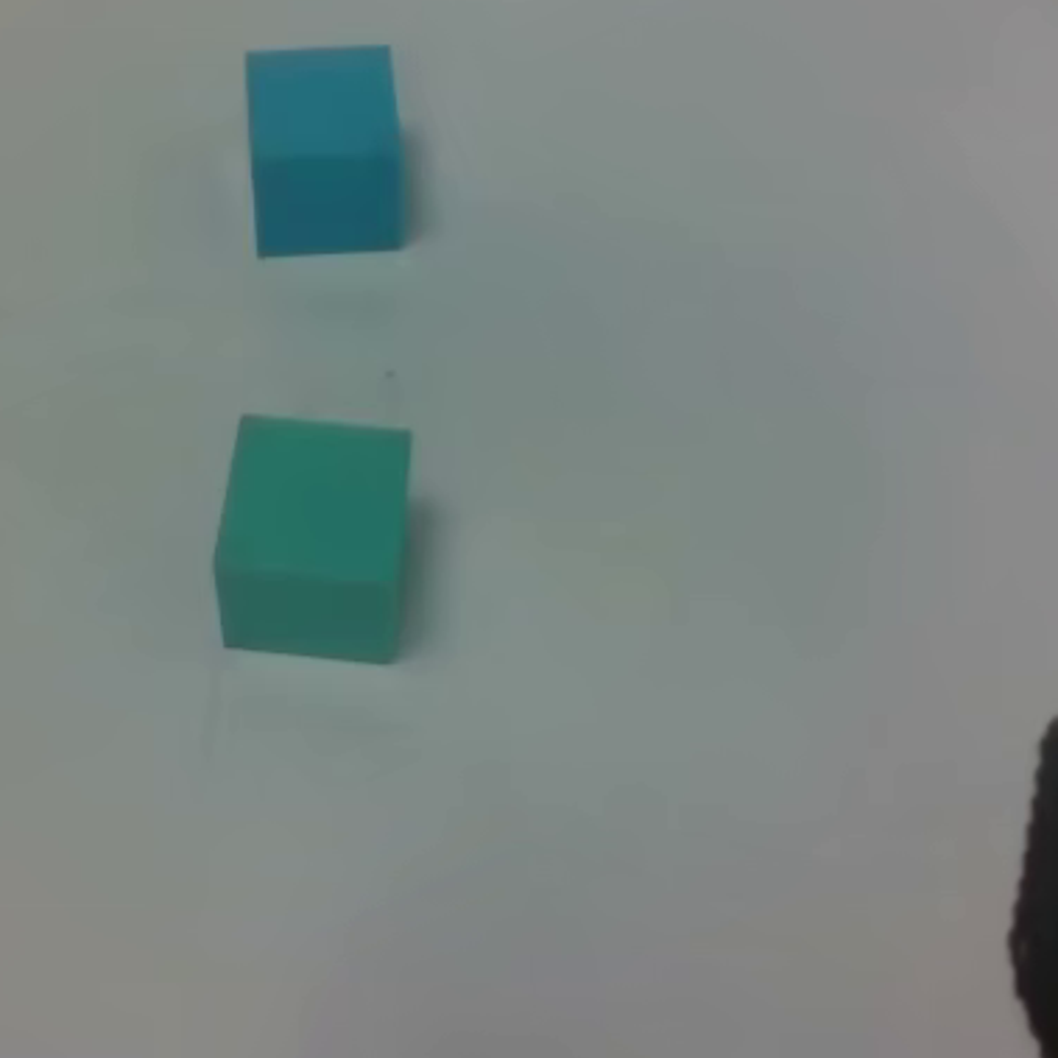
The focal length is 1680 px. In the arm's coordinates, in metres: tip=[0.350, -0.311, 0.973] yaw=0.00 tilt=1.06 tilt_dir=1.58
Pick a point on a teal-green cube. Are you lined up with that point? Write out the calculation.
Teal-green cube: at (311, 554)
Going straight down, the gripper lands: below the image
Offset right in the image ≈ -0.011 m
Offset up in the image ≈ 0.149 m
Image right, in the arm's axes = (cos(yaw), sin(yaw)) = (cos(0.00), sin(0.00)) = (1.000, 0.000)
Image up, in the arm's axes = (-sin(yaw), cos(yaw)) = (0.000, 1.000)
Move = offset right × image right + offset up × image up = -0.011 × (1.000, 0.000) + 0.149 × (0.000, 1.000) = (-0.011, 0.149) m
Goal = tip + move = (0.350, -0.311) + (-0.011, 0.149) = (0.339, -0.162) m
Length of the move = √((-0.011)² + 0.149²) = 0.149 m
Lined up (within 0.02 m)? 0.149 ≥ 0.02, so no
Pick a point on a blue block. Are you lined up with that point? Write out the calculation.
Blue block: at (328, 171)
Going straight down, the gripper lands: below the image
Offset right in the image ≈ -0.006 m
Offset up in the image ≈ 0.270 m
Image right, in the arm's axes = (cos(yaw), sin(yaw)) = (cos(0.00), sin(0.00)) = (1.000, 0.000)
Image up, in the arm's axes = (-sin(yaw), cos(yaw)) = (0.000, 1.000)
Move = offset right × image right + offset up × image up = -0.006 × (1.000, 0.000) + 0.270 × (0.000, 1.000) = (-0.006, 0.270) m
Goal = tip + move = (0.350, -0.311) + (-0.006, 0.270) = (0.344, -0.041) m
Length of the move = √((-0.006)² + 0.270²) = 0.270 m
Lined up (within 0.02 m)? 0.270 ≥ 0.02, so no
